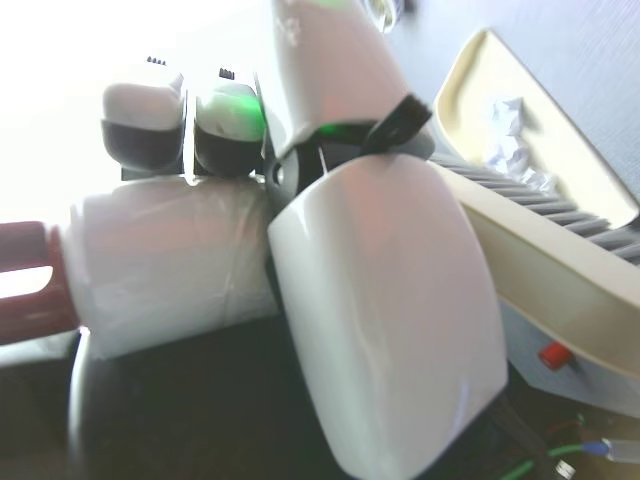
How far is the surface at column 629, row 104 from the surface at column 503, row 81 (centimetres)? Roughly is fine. 10
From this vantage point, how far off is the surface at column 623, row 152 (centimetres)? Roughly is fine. 19
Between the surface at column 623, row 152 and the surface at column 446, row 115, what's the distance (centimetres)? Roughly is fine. 18
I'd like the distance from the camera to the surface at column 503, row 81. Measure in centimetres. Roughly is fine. 25
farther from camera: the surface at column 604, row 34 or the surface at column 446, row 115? surface at column 446, row 115
